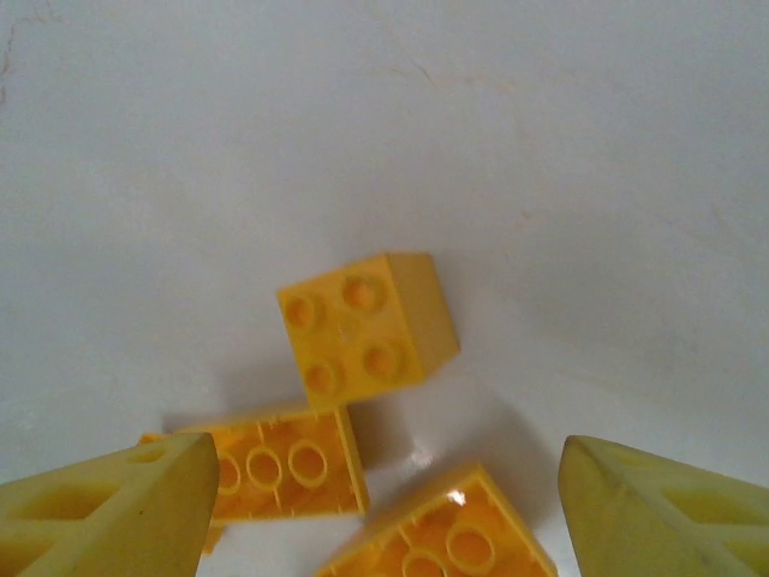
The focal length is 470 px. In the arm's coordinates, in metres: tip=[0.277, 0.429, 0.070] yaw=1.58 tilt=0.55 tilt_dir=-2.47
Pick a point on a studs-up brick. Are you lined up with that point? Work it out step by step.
Studs-up brick: at (367, 322)
Spot straight below the gripper: (450, 391)
Offset right in the image ≈ -0.012 m
Offset up in the image ≈ 0.024 m
Image right, in the arm's axes = (cos(yaw), sin(yaw)) = (cos(1.58), sin(1.58)) = (-0.009, 1.000)
Image up, in the arm's axes = (-sin(yaw), cos(yaw)) = (-1.000, -0.009)
Move = offset right × image right + offset up × image up = -0.012 × (-0.009, 1.000) + 0.024 × (-1.000, -0.009) = (-0.024, -0.012) m
New position = tip + move = (0.277, 0.429) + (-0.024, -0.012) = (0.253, 0.417) m
Distance to move = √((-0.024)² + (-0.012)²) = 0.027 m
Lined up (within 0.02 m)? 0.027 ≥ 0.02, so no
